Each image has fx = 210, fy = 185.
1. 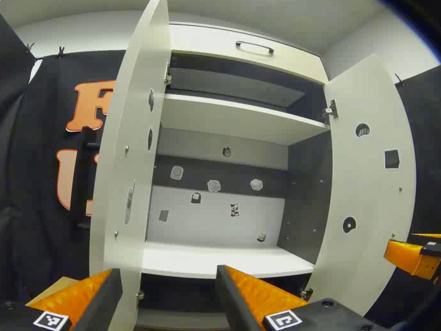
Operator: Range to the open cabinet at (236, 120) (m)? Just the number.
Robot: 0.623
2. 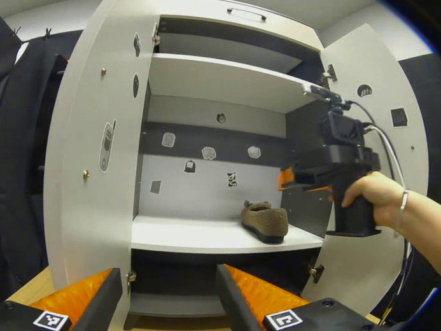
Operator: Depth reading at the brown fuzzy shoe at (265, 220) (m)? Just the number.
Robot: 0.457
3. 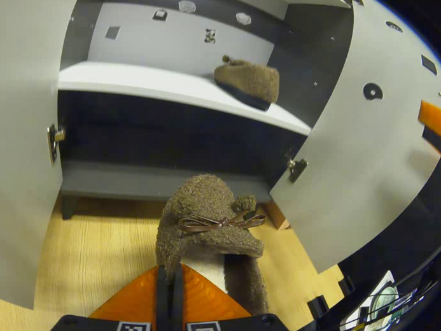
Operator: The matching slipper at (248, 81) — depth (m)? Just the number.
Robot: 0.323
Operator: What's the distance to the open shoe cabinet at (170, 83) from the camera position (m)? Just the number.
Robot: 0.306
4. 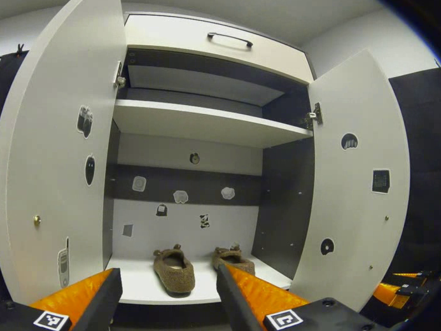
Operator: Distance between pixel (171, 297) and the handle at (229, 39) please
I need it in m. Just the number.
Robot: 0.730
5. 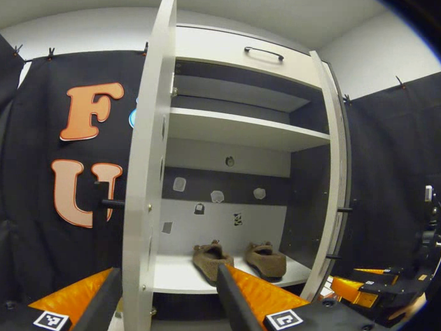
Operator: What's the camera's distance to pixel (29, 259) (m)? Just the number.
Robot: 0.485
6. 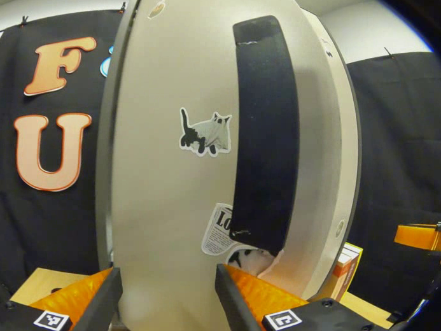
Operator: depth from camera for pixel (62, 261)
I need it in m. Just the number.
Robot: 0.501
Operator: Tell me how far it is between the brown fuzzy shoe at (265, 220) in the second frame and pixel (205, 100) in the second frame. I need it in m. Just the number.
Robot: 0.497
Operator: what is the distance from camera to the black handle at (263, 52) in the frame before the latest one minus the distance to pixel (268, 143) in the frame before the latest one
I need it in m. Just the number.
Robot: -0.160
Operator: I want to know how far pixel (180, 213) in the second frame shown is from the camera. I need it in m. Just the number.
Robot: 0.666
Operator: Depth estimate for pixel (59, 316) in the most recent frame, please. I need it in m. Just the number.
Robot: 0.043
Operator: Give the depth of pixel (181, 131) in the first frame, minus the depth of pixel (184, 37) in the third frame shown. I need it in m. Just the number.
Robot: 0.299
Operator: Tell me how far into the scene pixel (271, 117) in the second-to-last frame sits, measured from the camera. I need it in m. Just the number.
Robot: 0.824
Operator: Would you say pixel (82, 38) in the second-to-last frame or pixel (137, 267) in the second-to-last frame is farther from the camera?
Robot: pixel (82, 38) in the second-to-last frame
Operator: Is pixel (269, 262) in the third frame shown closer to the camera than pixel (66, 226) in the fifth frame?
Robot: Yes.
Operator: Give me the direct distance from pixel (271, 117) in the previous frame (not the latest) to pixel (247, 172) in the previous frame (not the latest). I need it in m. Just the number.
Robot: 0.286
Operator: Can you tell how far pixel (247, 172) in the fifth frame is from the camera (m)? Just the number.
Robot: 0.775
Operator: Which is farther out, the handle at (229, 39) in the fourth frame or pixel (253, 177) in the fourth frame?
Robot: pixel (253, 177) in the fourth frame
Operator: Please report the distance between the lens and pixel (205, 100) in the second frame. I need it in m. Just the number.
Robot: 0.697
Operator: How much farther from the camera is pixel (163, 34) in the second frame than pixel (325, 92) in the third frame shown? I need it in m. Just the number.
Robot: 0.102
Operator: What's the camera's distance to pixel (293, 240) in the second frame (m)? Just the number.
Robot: 0.458
